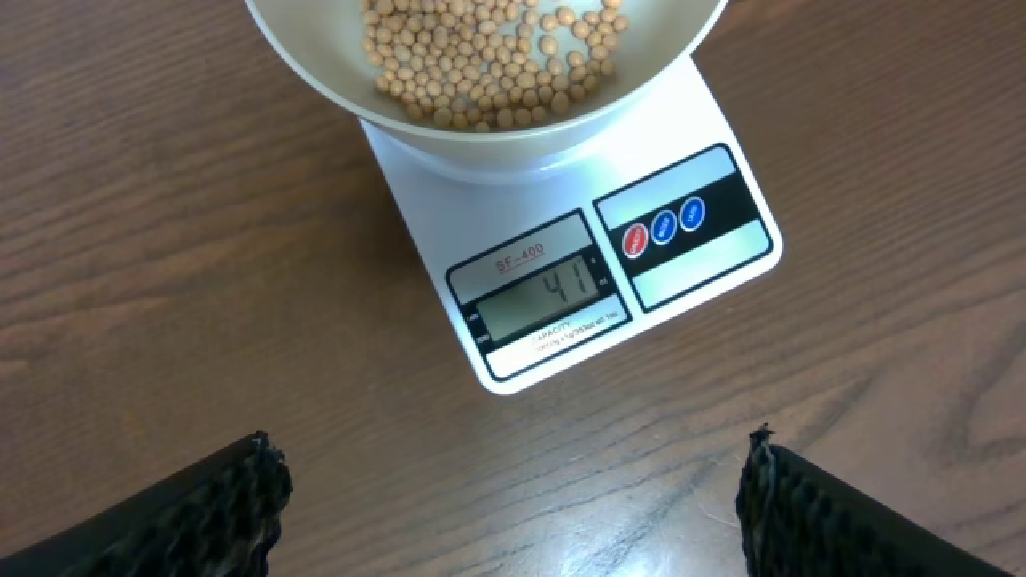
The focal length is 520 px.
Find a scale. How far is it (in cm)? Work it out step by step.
Location: (582, 242)
Endpoints: (426, 264), (729, 125)
Span in pixels = √((729 − 426)² + (264 − 125)²) = 333 px
Real span ≈ 15.1 cm
Distance = focal length × real span ÷ span in pixels = 520 × 15.1 ÷ 333 = 23.6 cm
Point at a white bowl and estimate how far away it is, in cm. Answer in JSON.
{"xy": [311, 29], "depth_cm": 19.5}
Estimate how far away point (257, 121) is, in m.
0.264
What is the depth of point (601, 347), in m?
0.231
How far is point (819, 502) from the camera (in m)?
0.079
